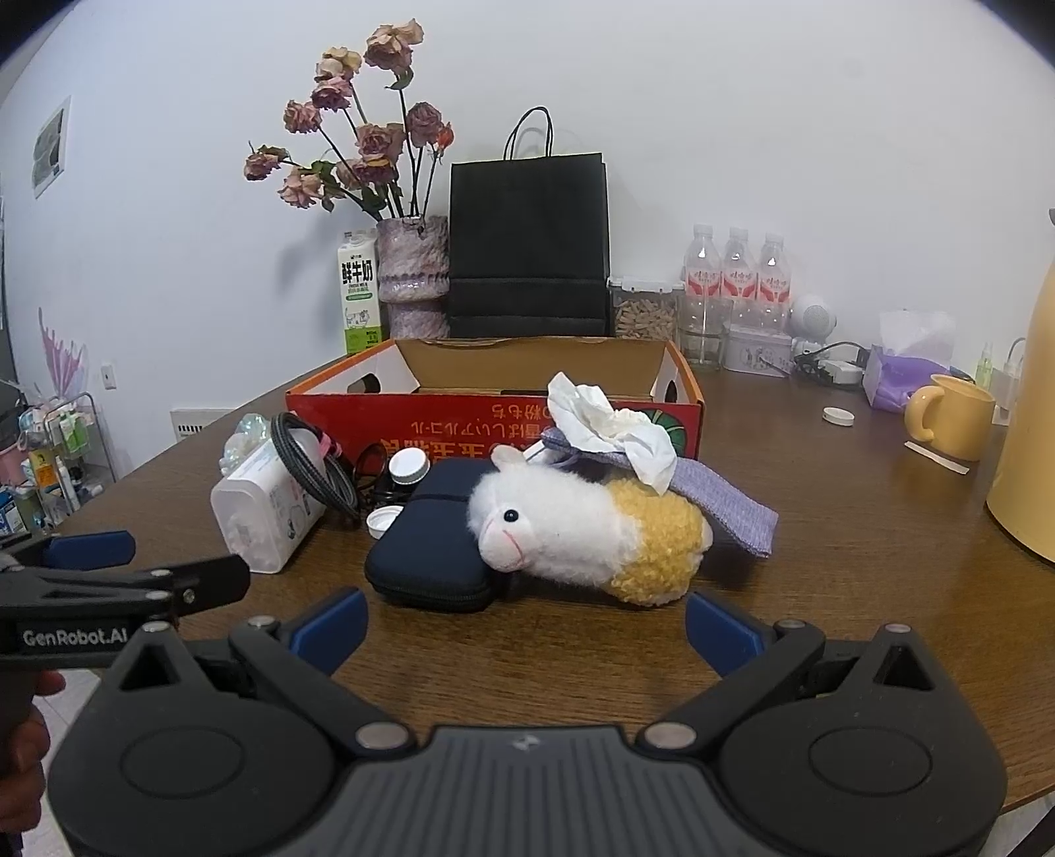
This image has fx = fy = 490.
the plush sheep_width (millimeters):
50
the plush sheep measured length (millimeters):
119
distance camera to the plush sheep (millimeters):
222
